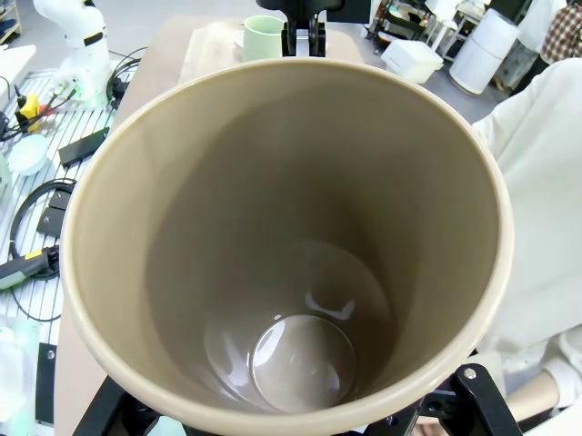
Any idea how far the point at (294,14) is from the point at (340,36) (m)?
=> 0.86 metres
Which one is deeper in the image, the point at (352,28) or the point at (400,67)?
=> The point at (352,28)
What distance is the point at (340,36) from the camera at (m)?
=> 0.91 metres
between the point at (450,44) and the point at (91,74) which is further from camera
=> The point at (450,44)
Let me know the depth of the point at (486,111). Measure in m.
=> 2.61 metres
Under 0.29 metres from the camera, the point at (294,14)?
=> Yep
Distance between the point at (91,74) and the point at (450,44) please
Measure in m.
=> 3.28 metres
